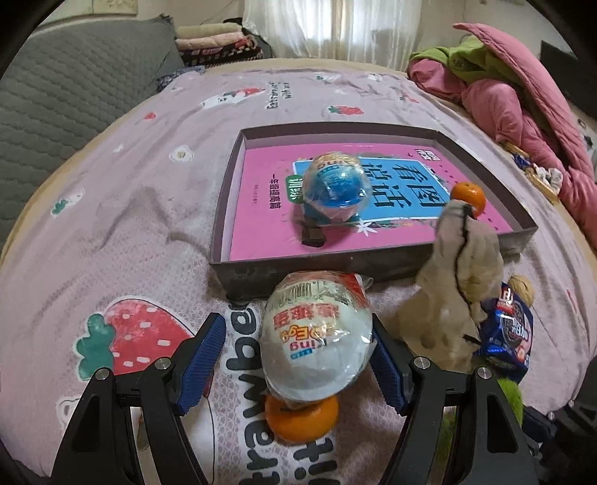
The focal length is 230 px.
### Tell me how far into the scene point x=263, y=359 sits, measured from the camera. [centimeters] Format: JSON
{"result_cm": 9.0}

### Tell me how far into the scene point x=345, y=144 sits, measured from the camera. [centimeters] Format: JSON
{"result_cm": 28.1}

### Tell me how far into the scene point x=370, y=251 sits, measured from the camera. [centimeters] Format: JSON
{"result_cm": 12.5}

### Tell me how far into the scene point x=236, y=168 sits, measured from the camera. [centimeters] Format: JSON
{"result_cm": 22.1}

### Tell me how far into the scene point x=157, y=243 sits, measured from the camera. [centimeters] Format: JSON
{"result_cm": 18.1}

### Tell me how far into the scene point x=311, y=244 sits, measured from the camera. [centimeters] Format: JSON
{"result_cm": 16.8}

